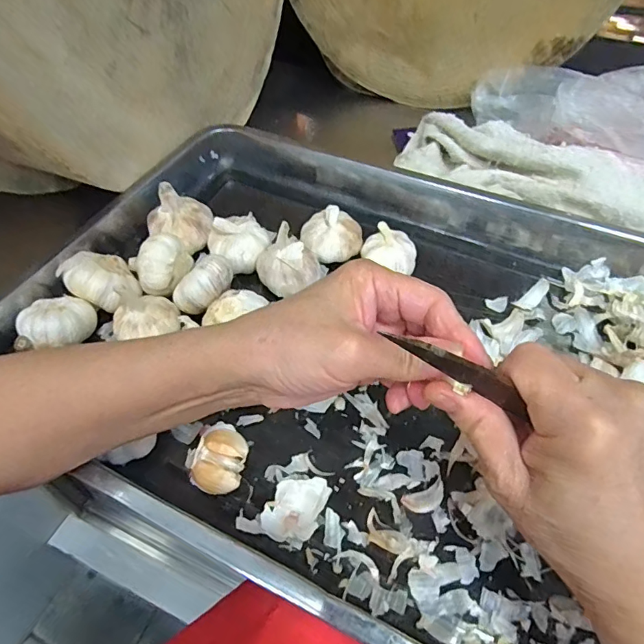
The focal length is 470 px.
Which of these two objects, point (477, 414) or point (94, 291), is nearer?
point (477, 414)

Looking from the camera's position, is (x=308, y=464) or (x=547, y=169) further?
(x=547, y=169)

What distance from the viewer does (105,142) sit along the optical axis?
0.427 m

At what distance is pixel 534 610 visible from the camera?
0.281 metres

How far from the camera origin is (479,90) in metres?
0.606

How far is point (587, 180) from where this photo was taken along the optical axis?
1.558ft

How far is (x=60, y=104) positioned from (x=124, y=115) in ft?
0.262

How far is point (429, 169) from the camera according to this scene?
0.537 m

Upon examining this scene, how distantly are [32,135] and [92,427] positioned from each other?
0.239 meters

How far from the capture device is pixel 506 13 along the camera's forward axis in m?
0.557

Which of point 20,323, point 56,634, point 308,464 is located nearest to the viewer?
point 308,464

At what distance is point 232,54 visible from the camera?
22.22 inches

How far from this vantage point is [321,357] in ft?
0.700

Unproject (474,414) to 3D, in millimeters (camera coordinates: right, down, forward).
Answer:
(69, 42, 214)

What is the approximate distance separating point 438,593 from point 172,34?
53.0cm

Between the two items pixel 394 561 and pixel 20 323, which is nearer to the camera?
pixel 394 561

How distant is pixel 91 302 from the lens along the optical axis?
40.8 cm

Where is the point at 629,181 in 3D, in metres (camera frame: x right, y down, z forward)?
(0.309, -0.142, 0.476)

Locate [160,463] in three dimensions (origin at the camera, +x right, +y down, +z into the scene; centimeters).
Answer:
(-12.4, 10.8, 36.3)

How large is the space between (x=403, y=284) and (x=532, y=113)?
18.05 inches

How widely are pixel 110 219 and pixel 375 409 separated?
314 mm

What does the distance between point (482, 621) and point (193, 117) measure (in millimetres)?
536

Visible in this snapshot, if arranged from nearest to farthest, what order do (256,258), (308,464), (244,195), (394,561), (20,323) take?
(394,561)
(308,464)
(20,323)
(256,258)
(244,195)
